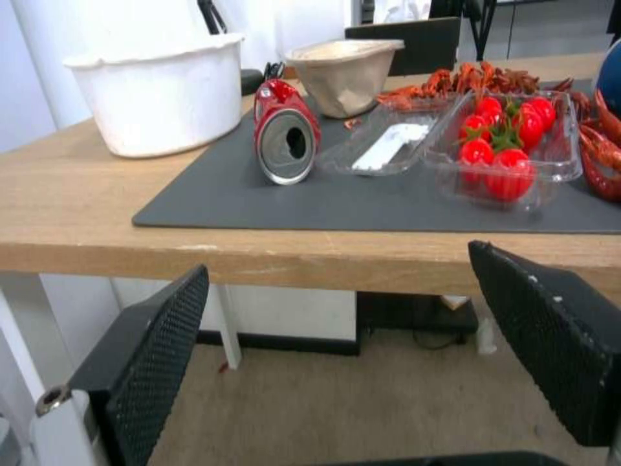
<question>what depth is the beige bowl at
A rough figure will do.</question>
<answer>401 millimetres</answer>
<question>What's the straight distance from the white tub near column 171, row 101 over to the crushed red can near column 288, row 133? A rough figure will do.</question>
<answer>174 millimetres</answer>
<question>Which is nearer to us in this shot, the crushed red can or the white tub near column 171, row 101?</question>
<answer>The crushed red can</answer>
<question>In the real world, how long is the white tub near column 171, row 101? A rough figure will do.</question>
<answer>187 millimetres</answer>
